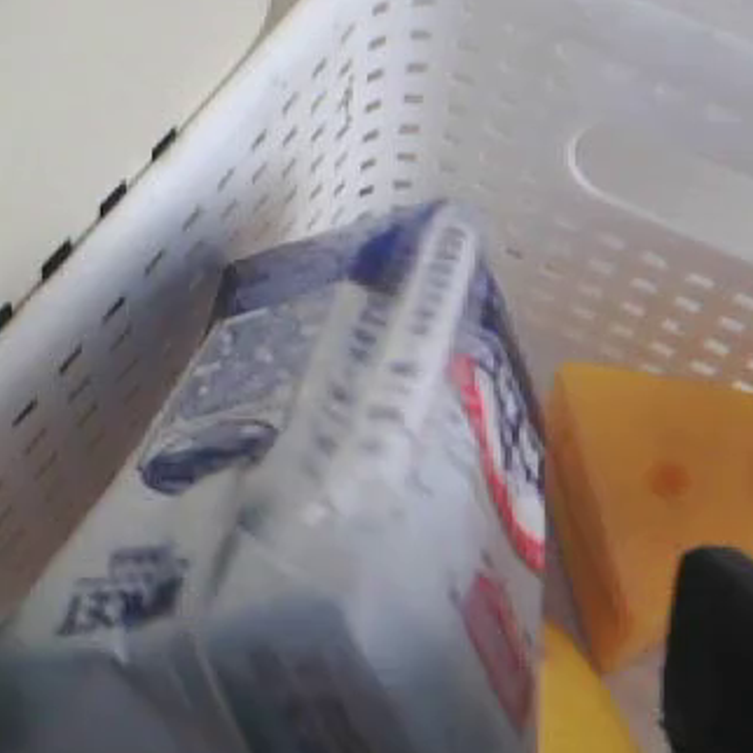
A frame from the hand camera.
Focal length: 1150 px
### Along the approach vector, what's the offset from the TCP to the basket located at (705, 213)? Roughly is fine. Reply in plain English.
The remaining forward travel before the fingers are even with the basket located at (705, 213) is 10 cm.

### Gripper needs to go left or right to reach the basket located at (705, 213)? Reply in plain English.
From the hand's current position, the basket located at (705, 213) is to the right.

